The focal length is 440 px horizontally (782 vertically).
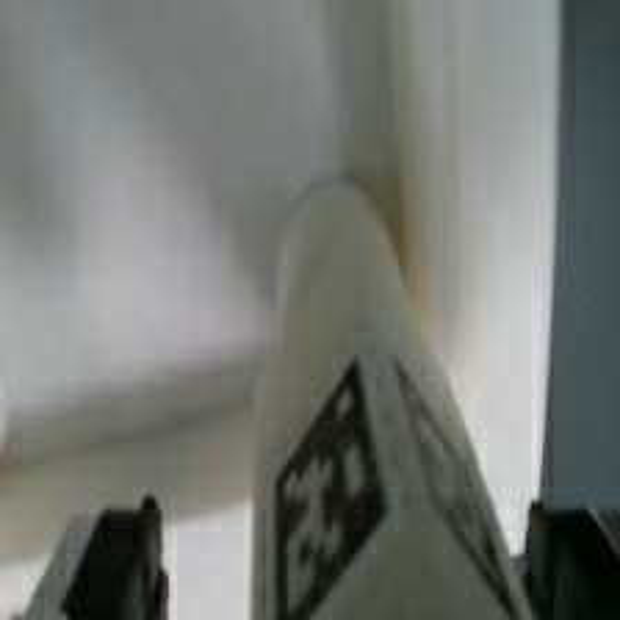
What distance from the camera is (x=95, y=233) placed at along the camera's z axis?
0.115 m

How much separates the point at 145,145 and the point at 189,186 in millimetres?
12

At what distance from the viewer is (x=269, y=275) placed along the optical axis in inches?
4.76

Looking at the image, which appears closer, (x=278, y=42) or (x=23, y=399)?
(x=278, y=42)

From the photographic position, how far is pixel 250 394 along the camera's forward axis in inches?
5.11

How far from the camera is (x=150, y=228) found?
4.56 inches

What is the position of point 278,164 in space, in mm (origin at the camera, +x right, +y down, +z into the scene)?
(-9, -21, 113)

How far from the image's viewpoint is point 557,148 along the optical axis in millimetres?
119

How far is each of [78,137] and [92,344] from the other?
34 millimetres

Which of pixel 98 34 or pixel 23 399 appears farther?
pixel 23 399

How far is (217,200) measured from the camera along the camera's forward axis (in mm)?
115

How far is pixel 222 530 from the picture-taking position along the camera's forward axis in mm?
118

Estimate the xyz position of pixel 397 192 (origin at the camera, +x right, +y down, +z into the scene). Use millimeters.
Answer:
(22, -17, 116)

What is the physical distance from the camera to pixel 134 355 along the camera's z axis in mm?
125

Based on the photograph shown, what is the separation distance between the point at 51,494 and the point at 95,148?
0.063 metres

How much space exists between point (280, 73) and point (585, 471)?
0.127 metres

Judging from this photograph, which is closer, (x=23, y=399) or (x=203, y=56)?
(x=203, y=56)

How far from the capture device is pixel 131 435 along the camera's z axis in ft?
0.433

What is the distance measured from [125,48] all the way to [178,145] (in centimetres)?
1.7

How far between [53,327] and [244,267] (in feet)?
0.177

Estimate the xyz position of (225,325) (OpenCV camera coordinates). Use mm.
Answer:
(-25, 3, 124)
